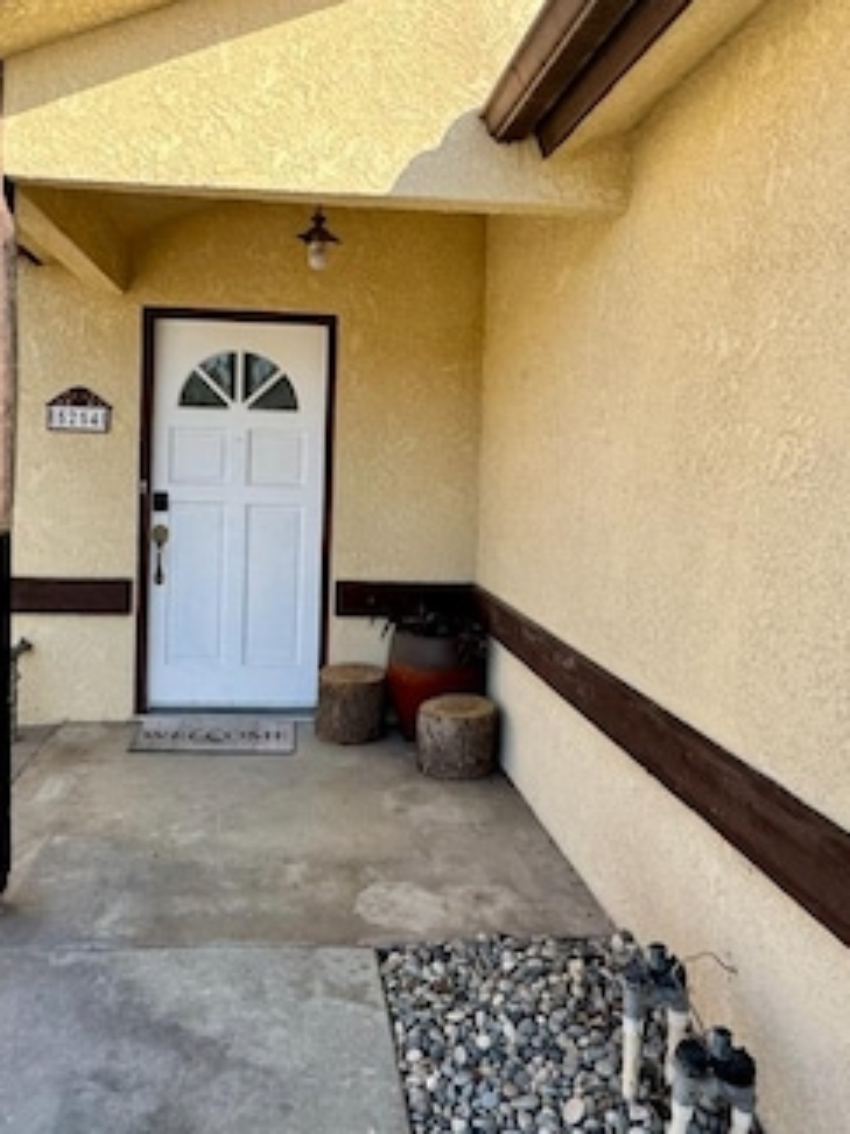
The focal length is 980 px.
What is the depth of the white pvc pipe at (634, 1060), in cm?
252.5
